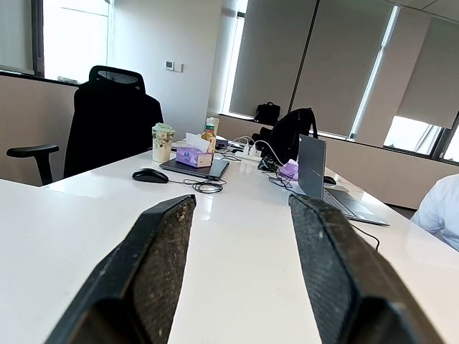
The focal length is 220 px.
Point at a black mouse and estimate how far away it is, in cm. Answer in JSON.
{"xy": [145, 175], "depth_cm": 67.5}
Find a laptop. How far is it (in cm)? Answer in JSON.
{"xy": [212, 172], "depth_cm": 85.9}
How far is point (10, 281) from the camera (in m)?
0.268
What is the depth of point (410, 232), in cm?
73.0
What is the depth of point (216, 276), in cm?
35.3
